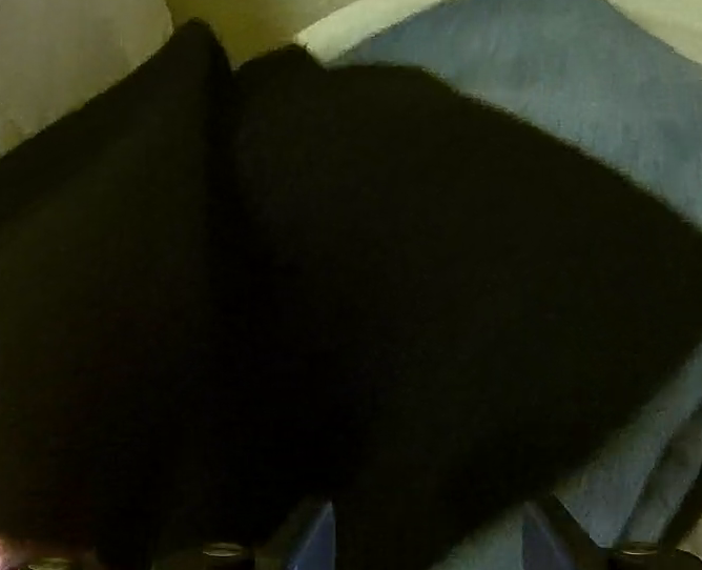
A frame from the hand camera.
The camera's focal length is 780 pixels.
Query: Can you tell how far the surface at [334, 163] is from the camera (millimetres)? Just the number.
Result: 281
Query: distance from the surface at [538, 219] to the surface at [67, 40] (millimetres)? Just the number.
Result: 357
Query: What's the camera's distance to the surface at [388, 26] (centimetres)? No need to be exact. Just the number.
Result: 42
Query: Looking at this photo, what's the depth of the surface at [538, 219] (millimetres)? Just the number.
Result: 240
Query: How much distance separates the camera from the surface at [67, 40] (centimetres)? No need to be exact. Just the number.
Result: 46
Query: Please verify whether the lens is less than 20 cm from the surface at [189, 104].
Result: No
